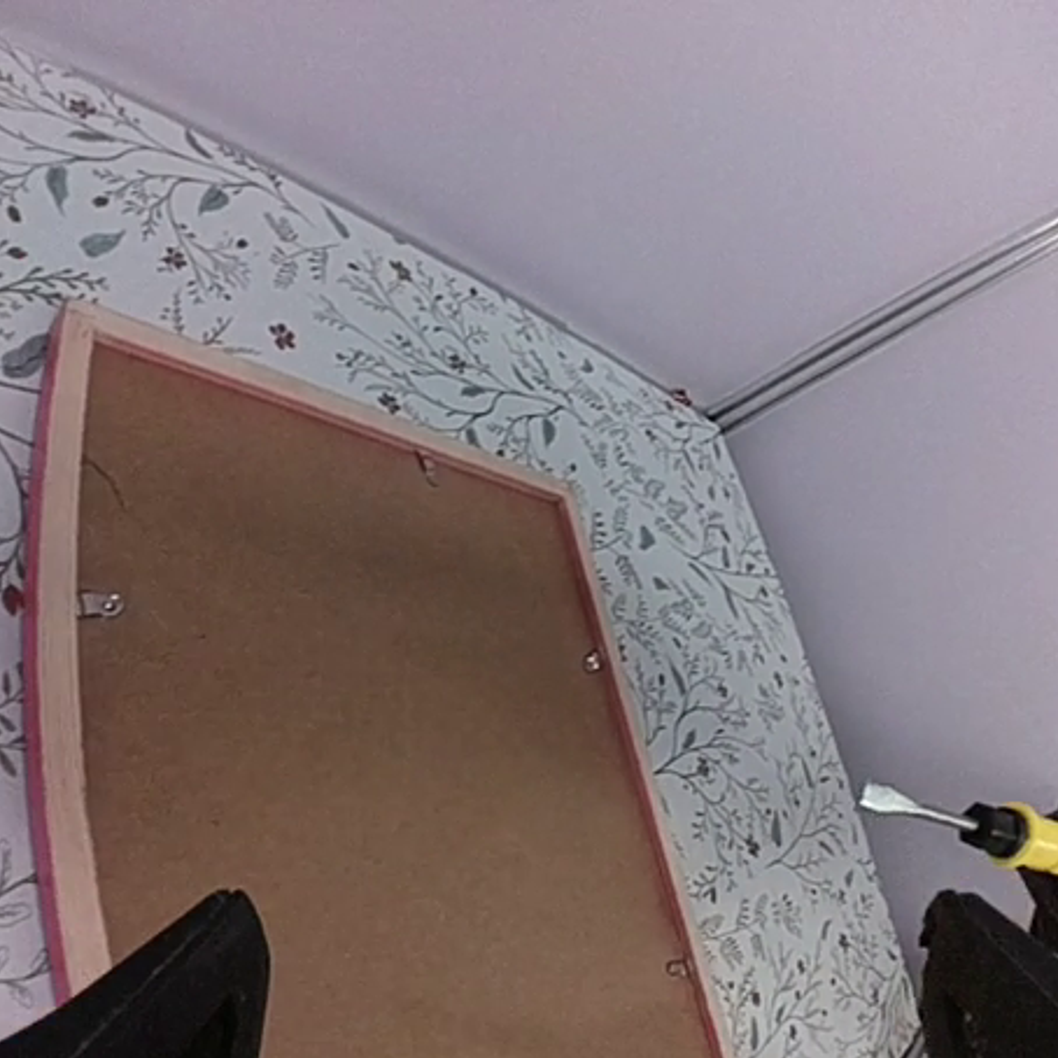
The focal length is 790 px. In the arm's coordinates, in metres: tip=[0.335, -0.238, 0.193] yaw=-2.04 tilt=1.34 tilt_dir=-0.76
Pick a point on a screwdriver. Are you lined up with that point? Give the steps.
Screwdriver: at (1019, 837)
Going straight down, the gripper lands at: (97, 994)
Gap right in the picture ≈ 0.143 m
Gap up in the picture ≈ 0.046 m
Picture right, in the arm's axes = (cos(yaw), sin(yaw)) = (cos(-2.04), sin(-2.04)) = (-0.452, -0.892)
Picture up, in the arm's axes = (-sin(yaw), cos(yaw)) = (0.892, -0.452)
Move = gap right × picture right + gap up × picture up = 0.143 × (-0.452, -0.892) + 0.046 × (0.892, -0.452) = (-0.024, -0.148) m
New position = tip + move = (0.335, -0.238) + (-0.024, -0.148) = (0.311, -0.386) m
Length of the move = √((-0.024)² + (-0.148)²) = 0.150 m
Lined up (within 0.02 m)? 0.150 ≥ 0.02, so no
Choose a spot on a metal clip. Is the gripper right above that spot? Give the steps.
Metal clip: at (96, 604)
Going straight down, the gripper lands at: (97, 994)
Gap right in the picture ≈ -0.045 m
Gap up in the picture ≈ 0.116 m
Picture right, in the arm's axes = (cos(yaw), sin(yaw)) = (cos(-2.04), sin(-2.04)) = (-0.452, -0.892)
Picture up, in the arm's axes = (-sin(yaw), cos(yaw)) = (0.892, -0.452)
Move = gap right × picture right + gap up × picture up = -0.045 × (-0.452, -0.892) + 0.116 × (0.892, -0.452) = (0.124, -0.012) m
New position = tip + move = (0.335, -0.238) + (0.124, -0.012) = (0.459, -0.250) m
Length of the move = √(0.124² + (-0.012)²) = 0.125 m
Lined up (within 0.02 m)? 0.125 ≥ 0.02, so no
